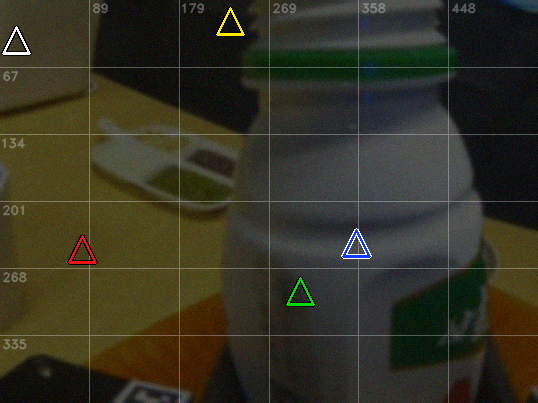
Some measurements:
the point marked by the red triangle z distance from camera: 12.2 in
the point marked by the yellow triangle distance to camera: 26.8 in
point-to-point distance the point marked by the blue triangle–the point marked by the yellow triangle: 27.6 in
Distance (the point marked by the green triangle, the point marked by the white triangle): 20.1 in
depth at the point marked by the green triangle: 3.1 in
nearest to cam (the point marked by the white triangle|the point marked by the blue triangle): the point marked by the blue triangle
